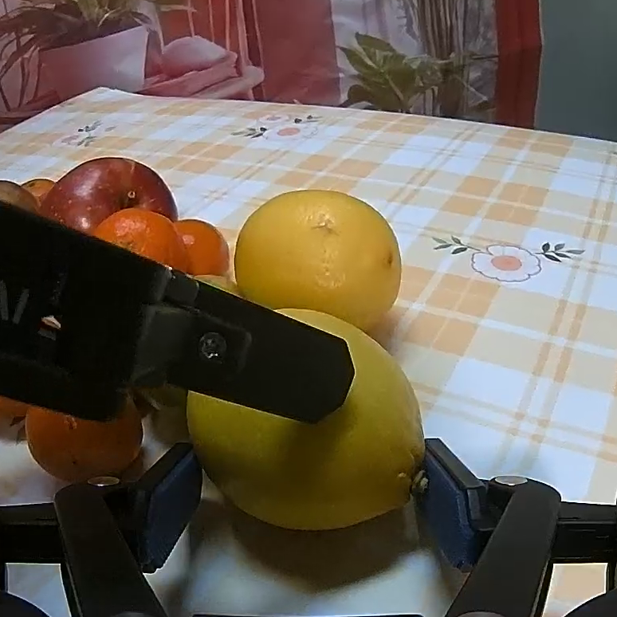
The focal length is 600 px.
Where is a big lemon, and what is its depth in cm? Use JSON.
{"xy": [341, 471], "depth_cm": 12.3}
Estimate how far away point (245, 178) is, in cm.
36.0
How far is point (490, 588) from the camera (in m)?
0.07
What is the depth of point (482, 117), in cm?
92.7
